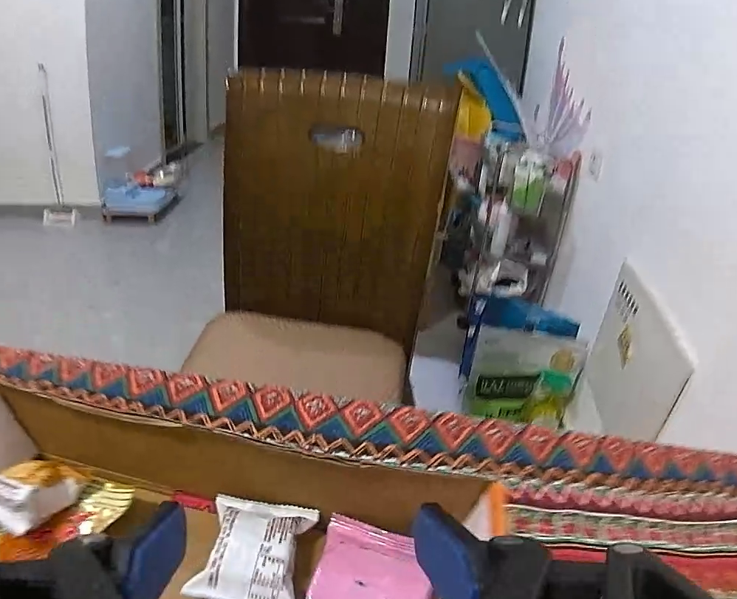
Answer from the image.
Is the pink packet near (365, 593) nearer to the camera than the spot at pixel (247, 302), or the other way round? That would be the pink packet near (365, 593).
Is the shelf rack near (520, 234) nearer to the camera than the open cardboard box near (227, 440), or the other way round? That would be the open cardboard box.
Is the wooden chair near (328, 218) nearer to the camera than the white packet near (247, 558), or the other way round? That would be the white packet.
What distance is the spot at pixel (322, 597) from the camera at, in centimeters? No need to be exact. 25 centimeters or so.
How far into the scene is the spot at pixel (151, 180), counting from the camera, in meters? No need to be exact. Looks like 2.61 meters.
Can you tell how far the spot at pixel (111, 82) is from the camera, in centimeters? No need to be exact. 236 centimeters, roughly.
